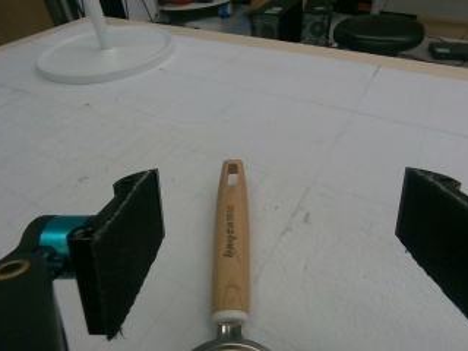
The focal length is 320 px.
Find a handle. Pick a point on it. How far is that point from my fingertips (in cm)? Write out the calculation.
Where the fingertips would meet: at (271, 193), depth ≈ 11.2 cm
Handle: at (230, 261), depth ≈ 19.2 cm
Ahead = object depth − fingertip depth = 19.2 − 11.2 = 8.0 cm
Right of the fingertips ≈ -1.9 cm
Down from the fingertips ≈ 4.5 cm
Total distance = √(ahead² + right² + down²) = √(8.0² + (-1.9)² + 4.5²) = 9.4 cm
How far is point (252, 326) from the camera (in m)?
0.181
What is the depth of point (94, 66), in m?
0.449
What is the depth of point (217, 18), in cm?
291.5
